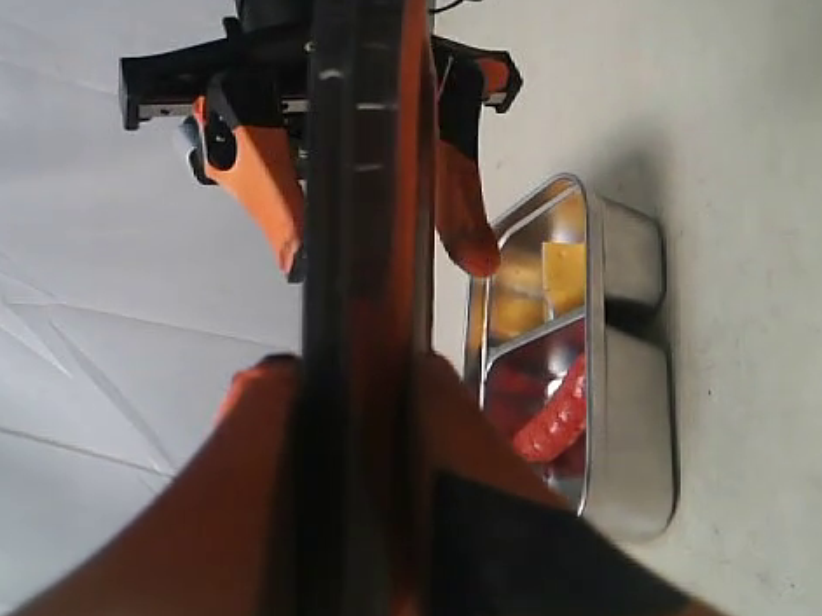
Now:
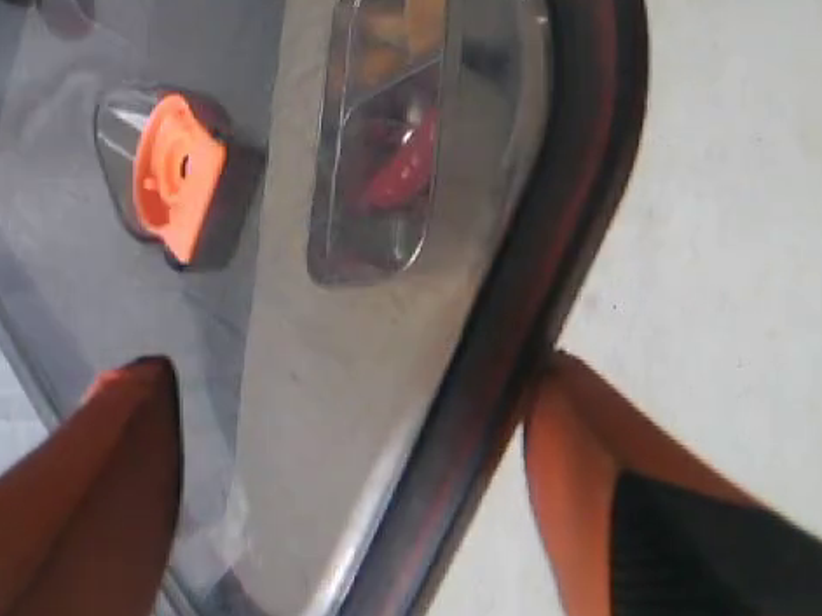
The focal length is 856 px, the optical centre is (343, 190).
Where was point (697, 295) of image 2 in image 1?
out of view
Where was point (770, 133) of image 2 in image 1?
out of view
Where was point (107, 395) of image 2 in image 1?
on the gripper
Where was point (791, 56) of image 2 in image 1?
out of view
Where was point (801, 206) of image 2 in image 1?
out of view
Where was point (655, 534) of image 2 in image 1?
on the gripper
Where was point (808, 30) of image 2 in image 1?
out of view
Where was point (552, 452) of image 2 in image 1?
on the gripper
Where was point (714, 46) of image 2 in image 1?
out of view
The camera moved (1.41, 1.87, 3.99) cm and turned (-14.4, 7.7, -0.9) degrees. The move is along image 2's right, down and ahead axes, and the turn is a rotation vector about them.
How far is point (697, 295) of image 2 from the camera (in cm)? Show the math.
In image 1: out of view, so can't triangulate
Depth by eye ≈ 34.7 cm
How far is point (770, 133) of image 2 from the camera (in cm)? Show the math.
In image 1: out of view, so can't triangulate
Depth by eye ≈ 33.2 cm
